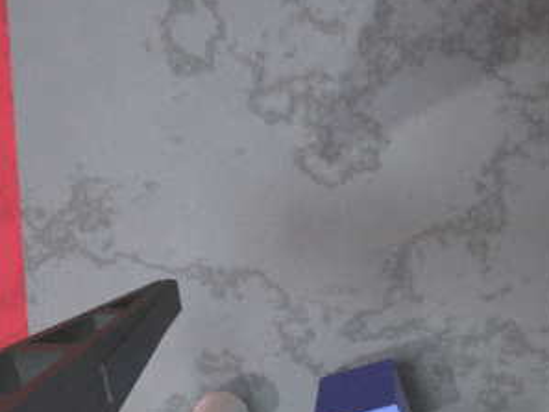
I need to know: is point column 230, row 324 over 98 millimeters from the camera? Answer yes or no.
yes
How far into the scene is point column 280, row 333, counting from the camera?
187 millimeters
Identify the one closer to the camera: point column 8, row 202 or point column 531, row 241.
point column 531, row 241
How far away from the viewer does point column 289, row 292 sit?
183 millimeters
